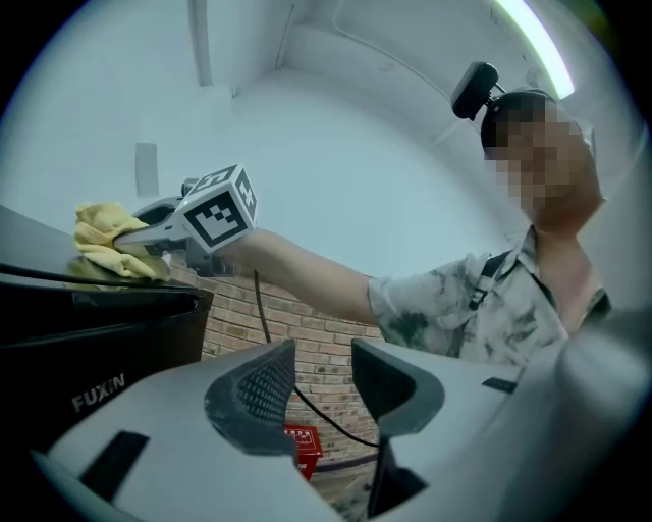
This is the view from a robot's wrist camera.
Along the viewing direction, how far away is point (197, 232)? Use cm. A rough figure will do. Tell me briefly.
From the viewpoint of this photo, point (197, 232) is 14cm away.
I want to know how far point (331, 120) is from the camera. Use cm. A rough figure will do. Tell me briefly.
The distance between the lens and point (331, 120) is 86cm.
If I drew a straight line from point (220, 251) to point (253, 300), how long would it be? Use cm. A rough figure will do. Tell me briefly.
The distance of point (220, 251) from point (253, 300) is about 57cm.
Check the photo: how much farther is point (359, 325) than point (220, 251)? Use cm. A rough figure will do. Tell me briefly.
With point (220, 251) set to zero depth, point (359, 325) sits at 61cm.
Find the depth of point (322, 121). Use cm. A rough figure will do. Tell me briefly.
The range from the camera to point (322, 121) is 84cm.
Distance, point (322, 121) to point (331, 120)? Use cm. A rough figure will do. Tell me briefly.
The 3D distance between point (322, 121) and point (331, 120) comes to 8cm.
